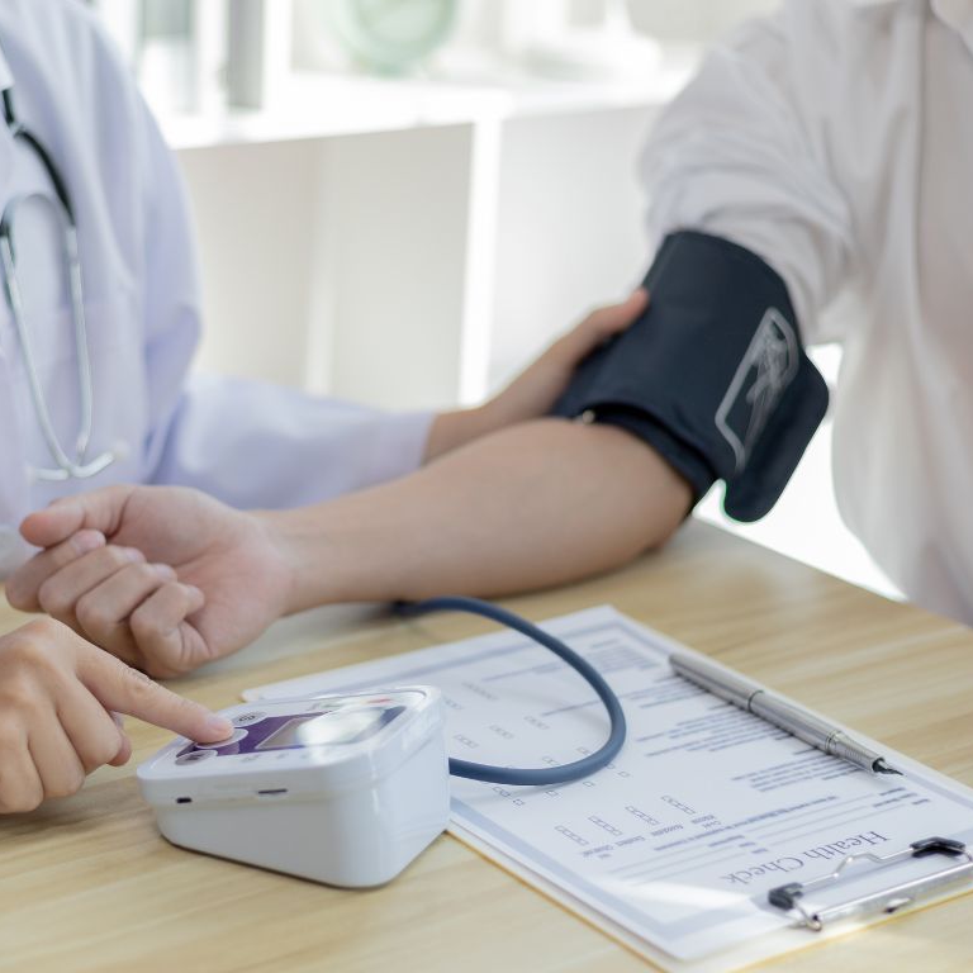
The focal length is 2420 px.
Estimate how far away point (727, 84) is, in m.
1.542
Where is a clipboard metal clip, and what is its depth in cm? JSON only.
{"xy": [884, 896], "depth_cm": 103.6}
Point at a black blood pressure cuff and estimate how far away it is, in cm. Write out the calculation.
Position in the image: (711, 374)
Edges: (664, 241), (760, 517)
Apparent size = √((760 - 664)² + (517 - 241)²) = 292 px
Real size ≈ 17.5 cm
Depth = focal length × real size / apparent size = 2420 × 17.5 / 292 = 145.0 cm
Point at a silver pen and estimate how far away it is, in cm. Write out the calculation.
Position in the image: (779, 713)
Edges: (670, 656), (901, 770)
Apparent size = √((901 - 670)² + (770 - 656)²) = 258 px
Real size ≈ 12.6 cm
Depth = focal length × real size / apparent size = 2420 × 12.6 / 258 = 118.2 cm
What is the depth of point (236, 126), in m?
1.960
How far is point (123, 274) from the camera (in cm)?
151.6
